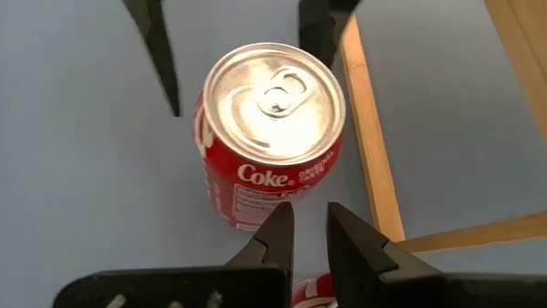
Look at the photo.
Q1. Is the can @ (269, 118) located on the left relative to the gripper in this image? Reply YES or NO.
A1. YES

